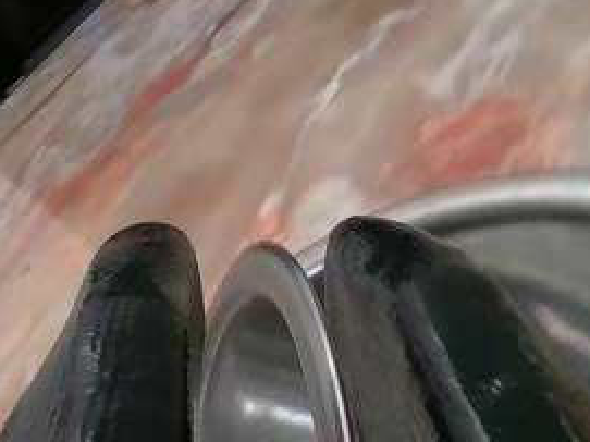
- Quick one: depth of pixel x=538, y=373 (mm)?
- Depth: 69 mm.
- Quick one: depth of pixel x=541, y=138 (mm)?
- Depth: 264 mm.
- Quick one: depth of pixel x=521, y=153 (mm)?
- Depth: 264 mm.
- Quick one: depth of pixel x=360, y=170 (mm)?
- Depth: 316 mm.
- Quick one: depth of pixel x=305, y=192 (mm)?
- Depth: 331 mm.
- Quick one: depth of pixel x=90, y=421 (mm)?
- Depth: 62 mm.
